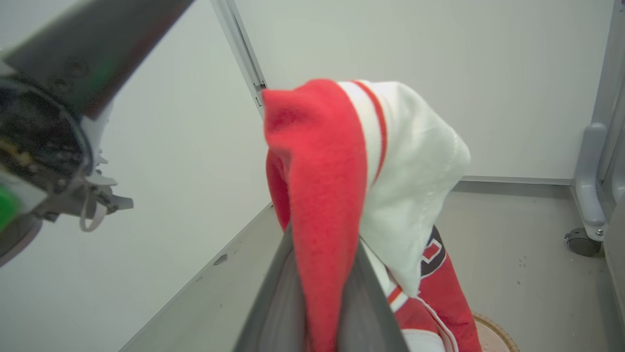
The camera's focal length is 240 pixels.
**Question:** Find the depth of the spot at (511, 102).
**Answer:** It's roughly 23.0 inches from the lens.

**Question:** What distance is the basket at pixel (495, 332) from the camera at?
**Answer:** Roughly 13.1 inches.

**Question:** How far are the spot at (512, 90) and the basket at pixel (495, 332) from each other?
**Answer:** About 21.5 inches apart.

